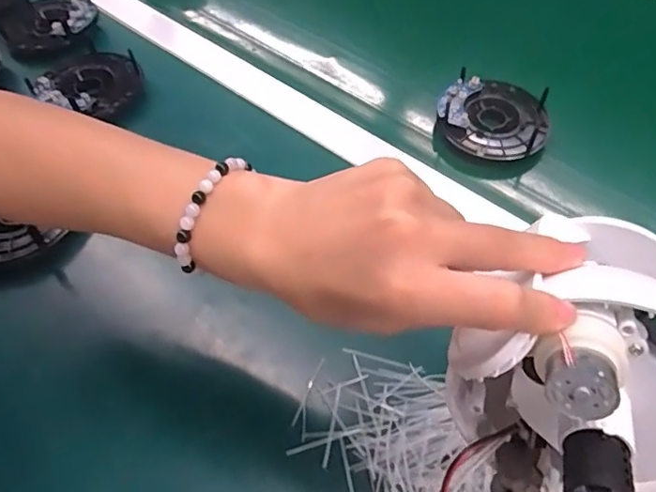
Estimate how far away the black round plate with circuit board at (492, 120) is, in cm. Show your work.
Endpoints: (436, 118), (549, 118)
Actual span ≈ 10.6 cm
Span in pixels = 549 − 436 = 113 px
Focal length ≈ 550 px
Distance from the camera = focal length × actual span ÷ span in pixels = 550 × 10.6 ÷ 113 = 51.6 cm
